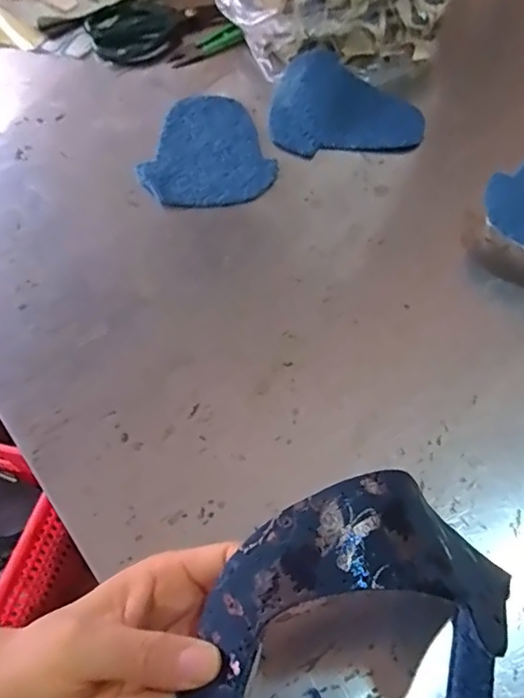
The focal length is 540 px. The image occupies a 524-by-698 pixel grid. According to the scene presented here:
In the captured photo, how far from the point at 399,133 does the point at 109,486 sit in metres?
0.432

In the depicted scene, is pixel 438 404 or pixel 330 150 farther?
pixel 330 150

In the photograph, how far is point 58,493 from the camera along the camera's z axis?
1.227 ft

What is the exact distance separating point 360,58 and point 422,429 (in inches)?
18.01

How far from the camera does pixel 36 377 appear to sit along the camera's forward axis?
1.442 feet

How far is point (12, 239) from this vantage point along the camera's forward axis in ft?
1.733

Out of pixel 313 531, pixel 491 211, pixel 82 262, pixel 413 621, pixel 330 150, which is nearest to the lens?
pixel 313 531

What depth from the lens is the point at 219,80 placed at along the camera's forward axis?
653 millimetres

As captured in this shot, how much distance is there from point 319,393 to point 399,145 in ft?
0.971

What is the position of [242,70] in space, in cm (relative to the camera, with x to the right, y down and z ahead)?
(-1.6, -30.9, 66.5)

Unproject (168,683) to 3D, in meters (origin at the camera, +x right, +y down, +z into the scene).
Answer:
(-0.033, 0.122, 0.186)

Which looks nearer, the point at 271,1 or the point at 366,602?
the point at 366,602

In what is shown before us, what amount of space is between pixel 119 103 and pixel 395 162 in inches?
12.12

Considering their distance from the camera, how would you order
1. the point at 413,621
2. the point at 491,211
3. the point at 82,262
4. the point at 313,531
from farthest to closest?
the point at 82,262 → the point at 491,211 → the point at 413,621 → the point at 313,531

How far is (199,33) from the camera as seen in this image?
0.709m

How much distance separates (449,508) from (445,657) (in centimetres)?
9.2

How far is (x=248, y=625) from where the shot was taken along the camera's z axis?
187mm

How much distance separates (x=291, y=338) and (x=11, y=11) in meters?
0.639

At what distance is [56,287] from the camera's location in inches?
19.44

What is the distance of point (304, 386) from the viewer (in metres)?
0.403

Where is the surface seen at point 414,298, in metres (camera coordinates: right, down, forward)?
(0.129, -0.038, 0.442)

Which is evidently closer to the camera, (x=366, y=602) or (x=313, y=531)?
(x=313, y=531)

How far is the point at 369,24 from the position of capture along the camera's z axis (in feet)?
1.948
